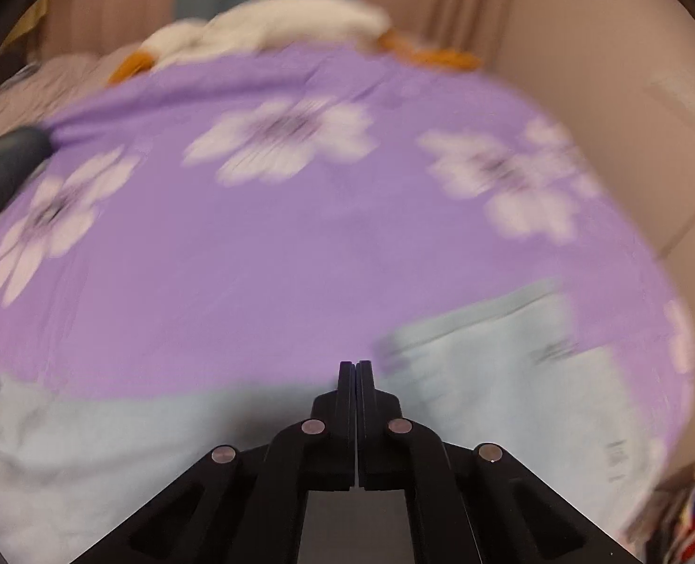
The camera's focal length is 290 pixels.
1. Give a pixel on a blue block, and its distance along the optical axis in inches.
No blue block in view, so I can't say.
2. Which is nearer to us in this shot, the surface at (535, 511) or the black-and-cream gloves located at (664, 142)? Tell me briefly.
I don't see any black-and-cream gloves in this image.
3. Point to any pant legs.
(521, 387)
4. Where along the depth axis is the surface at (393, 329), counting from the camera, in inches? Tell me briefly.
The surface at (393, 329) lies at roughly 6.7 in from the camera.
